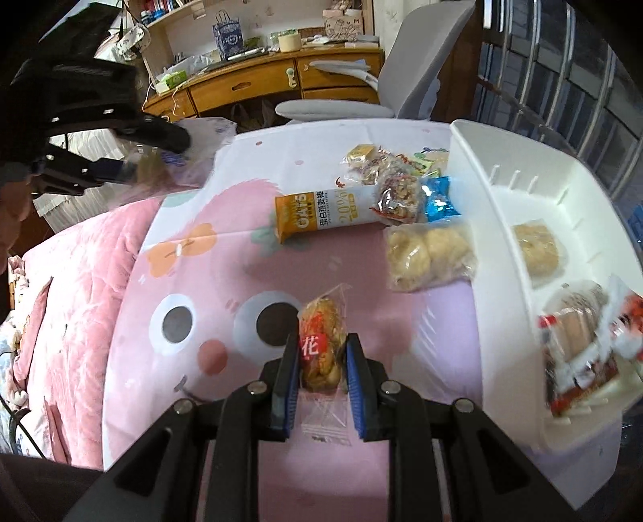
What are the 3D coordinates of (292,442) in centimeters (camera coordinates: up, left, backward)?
(-12.9, 2.3, -15.9)

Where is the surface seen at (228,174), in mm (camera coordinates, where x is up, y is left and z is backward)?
(157, 145, -336)

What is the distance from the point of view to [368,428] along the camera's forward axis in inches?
2.50

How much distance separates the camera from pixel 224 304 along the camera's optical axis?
0.741 feet

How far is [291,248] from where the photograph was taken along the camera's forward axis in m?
0.249

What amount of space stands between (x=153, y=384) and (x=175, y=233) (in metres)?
0.197

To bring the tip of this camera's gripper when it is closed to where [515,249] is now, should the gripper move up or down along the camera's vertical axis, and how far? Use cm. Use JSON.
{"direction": "up", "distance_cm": 5.4}

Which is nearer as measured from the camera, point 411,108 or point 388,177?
point 388,177

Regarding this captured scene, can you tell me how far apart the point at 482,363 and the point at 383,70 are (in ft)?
2.985

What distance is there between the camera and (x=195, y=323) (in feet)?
0.718

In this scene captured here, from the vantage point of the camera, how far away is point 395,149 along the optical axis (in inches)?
12.77

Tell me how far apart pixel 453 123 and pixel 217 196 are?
318mm

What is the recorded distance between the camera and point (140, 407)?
17.7cm

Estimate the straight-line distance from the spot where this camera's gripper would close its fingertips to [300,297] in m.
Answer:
0.096

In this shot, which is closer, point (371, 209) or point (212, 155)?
point (212, 155)

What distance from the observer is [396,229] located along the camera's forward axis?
21.2 cm

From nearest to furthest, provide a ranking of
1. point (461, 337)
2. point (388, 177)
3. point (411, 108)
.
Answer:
point (461, 337), point (388, 177), point (411, 108)

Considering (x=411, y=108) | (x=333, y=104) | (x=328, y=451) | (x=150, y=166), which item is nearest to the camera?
(x=150, y=166)

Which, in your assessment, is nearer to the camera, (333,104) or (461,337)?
(461,337)

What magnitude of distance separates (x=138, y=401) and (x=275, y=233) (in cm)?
24.3

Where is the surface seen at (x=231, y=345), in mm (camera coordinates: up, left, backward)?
(-62, 82, -204)

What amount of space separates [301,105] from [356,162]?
24.2 cm

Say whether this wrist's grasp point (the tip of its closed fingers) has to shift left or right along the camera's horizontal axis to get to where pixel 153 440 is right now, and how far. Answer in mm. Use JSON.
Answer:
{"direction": "left", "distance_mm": 51}

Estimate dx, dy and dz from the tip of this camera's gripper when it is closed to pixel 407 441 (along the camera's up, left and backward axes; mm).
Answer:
(-8, -22, 77)

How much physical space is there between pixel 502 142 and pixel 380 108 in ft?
0.895

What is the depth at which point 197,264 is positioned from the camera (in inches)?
10.08

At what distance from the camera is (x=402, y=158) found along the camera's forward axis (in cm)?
24.6
